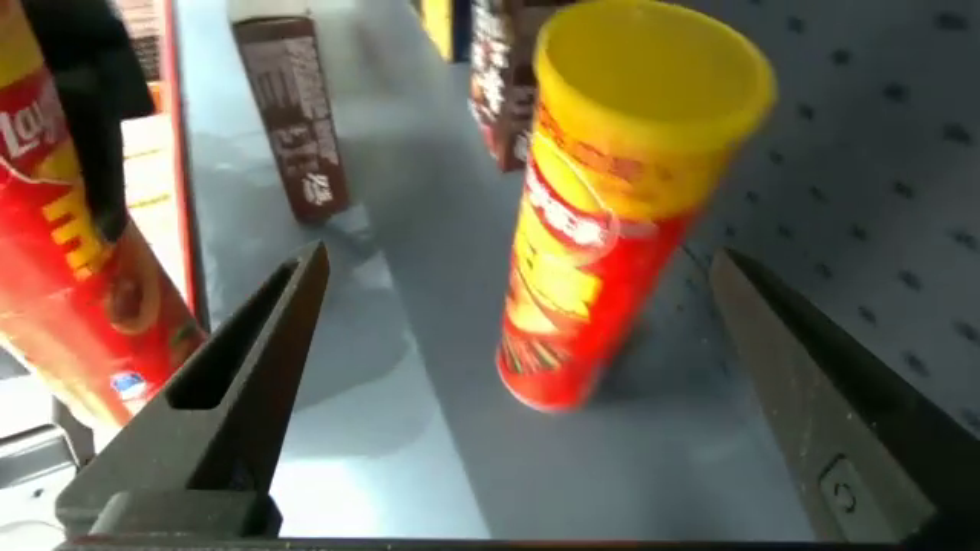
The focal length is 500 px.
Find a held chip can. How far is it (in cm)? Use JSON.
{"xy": [77, 262], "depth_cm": 17.9}
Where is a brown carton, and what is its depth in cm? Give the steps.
Position in the image: (291, 114)
Edge pixels: (265, 126), (330, 105)
Apparent size = sqrt((330 - 265)**2 + (126 - 105)**2) = 68 px
Physical size ~ 4.1 cm
Depth = focal length * physical size / apparent size = 500 * 4.1 / 68 = 30.1 cm
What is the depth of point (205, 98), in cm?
45.6
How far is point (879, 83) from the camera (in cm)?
19.8
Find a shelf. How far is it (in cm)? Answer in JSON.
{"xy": [414, 320], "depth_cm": 34.1}
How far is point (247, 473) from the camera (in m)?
0.080
